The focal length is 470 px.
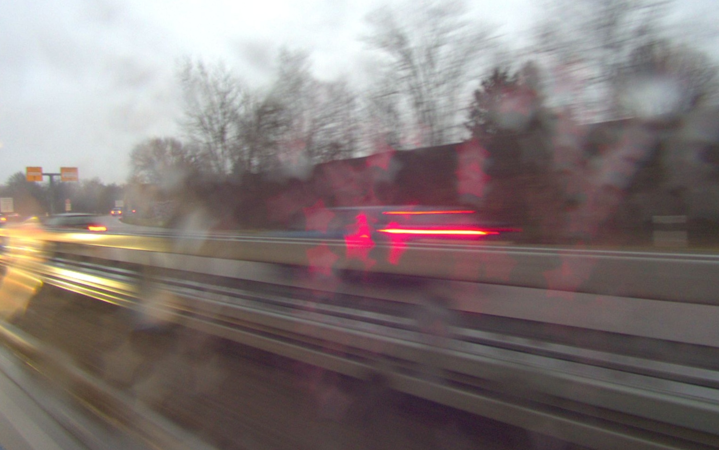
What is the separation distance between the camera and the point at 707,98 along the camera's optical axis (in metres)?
16.3

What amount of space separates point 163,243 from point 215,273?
20.4ft

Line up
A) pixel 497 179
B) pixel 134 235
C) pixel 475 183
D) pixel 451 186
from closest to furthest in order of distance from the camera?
pixel 134 235
pixel 497 179
pixel 475 183
pixel 451 186

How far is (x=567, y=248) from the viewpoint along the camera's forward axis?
2494 millimetres

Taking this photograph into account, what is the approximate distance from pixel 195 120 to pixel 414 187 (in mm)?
21538

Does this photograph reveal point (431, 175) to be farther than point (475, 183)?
Yes

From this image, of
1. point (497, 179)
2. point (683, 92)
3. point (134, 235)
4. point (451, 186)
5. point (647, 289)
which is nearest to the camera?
point (647, 289)

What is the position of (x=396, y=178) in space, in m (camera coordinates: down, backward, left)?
(-2.77, -28.96, -2.29)

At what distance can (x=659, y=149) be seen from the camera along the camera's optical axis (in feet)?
56.7

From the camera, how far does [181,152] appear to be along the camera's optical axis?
71845mm

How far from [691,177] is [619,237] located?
60.3 feet

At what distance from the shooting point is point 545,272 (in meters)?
2.38

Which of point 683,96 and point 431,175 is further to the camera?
point 431,175

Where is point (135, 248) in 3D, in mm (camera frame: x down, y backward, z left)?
(266, -5596, 2682)

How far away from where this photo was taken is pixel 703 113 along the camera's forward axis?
53.7 feet

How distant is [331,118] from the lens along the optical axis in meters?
33.4

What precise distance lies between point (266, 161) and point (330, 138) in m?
7.02

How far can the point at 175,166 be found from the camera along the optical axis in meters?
68.8

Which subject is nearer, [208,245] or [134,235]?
[208,245]

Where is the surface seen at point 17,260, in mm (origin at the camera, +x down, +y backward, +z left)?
(661, -8973, 6594)

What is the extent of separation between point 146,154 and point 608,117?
63115 mm

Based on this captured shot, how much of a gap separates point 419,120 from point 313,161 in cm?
781

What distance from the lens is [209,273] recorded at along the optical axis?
36.3 ft
